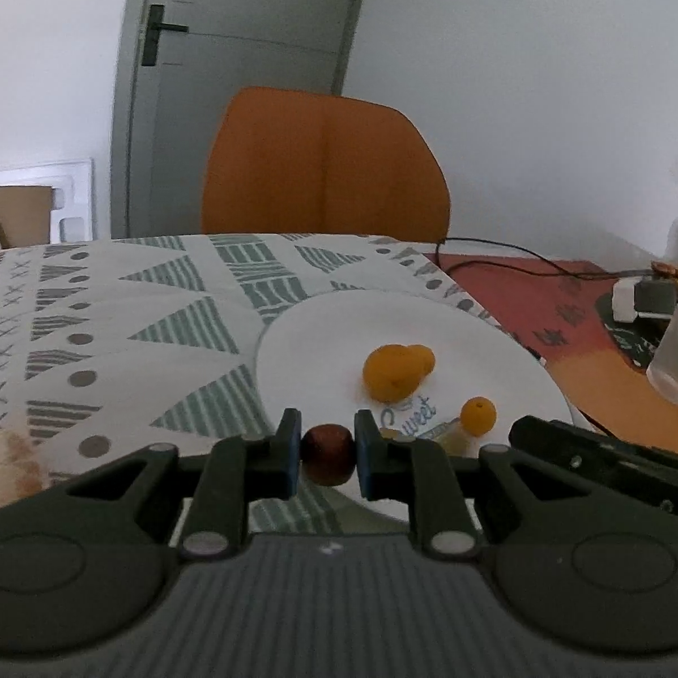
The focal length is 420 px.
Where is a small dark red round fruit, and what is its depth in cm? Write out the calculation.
Pixel: (328, 457)
Opposite edges: (328, 423), (328, 486)
Size in the image = 486 - 423 = 63 px
Real size ~ 2.1 cm
Distance = focal length * real size / size in the image = 420 * 2.1 / 63 = 14.0 cm
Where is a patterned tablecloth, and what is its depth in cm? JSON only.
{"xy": [51, 327], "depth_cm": 26.2}
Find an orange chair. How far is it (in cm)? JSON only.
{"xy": [323, 162], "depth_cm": 72.4}
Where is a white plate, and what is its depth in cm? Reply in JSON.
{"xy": [311, 349], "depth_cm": 27.3}
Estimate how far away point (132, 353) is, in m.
0.261
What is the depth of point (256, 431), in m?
0.232
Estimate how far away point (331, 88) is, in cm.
152.1
